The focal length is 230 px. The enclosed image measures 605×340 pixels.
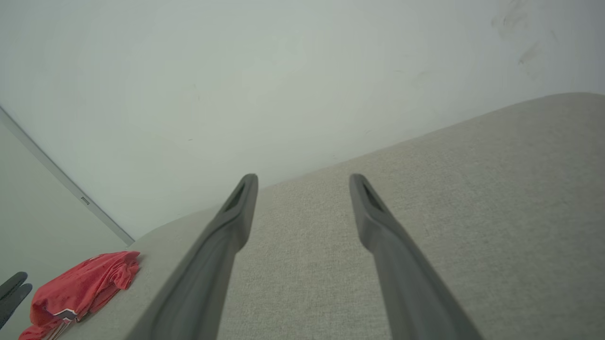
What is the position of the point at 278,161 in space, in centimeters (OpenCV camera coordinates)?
(-6.9, -1.8, 67.9)

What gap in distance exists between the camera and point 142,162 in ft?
2.52

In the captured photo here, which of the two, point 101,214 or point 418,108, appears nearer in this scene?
point 418,108

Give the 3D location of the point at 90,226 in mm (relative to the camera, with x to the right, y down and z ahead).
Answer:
(-852, 241, 896)

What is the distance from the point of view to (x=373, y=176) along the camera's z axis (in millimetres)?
370

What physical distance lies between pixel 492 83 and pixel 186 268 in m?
0.66

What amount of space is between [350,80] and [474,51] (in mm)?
265

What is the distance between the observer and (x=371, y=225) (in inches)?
3.11

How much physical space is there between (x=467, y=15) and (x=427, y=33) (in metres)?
0.08

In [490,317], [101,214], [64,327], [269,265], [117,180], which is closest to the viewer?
[490,317]

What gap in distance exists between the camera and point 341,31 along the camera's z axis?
1.633 ft

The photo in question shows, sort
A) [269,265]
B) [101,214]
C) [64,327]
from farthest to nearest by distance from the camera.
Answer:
[101,214]
[64,327]
[269,265]

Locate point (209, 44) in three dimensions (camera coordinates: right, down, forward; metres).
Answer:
(-0.225, -0.301, 0.555)

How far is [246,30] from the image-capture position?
526 millimetres

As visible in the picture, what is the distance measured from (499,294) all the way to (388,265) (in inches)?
7.04

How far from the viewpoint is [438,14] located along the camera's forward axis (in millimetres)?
454

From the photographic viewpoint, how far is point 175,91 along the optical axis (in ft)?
2.06

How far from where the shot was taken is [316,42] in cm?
51.6

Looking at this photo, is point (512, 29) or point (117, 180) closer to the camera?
point (512, 29)

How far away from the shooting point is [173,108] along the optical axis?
25.71 inches

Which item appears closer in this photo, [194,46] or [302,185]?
[302,185]

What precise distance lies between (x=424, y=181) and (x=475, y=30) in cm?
38.4

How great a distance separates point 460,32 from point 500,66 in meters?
0.12
